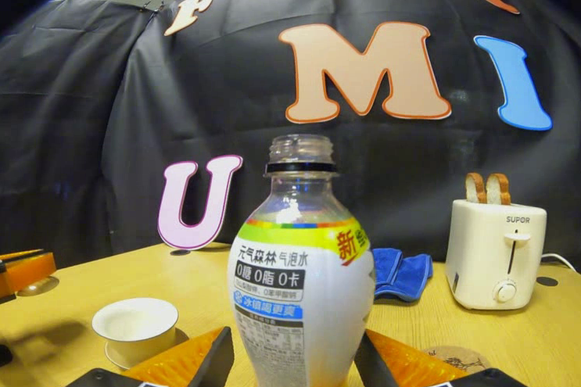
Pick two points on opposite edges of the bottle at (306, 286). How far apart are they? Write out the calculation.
Physical size ≈ 5.8 cm
Opposite edges: (228, 286), (374, 286)
Size in the image = 374 − 228 = 146 px
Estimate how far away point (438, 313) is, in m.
0.295
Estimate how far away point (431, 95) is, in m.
0.429
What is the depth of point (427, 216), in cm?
50.7
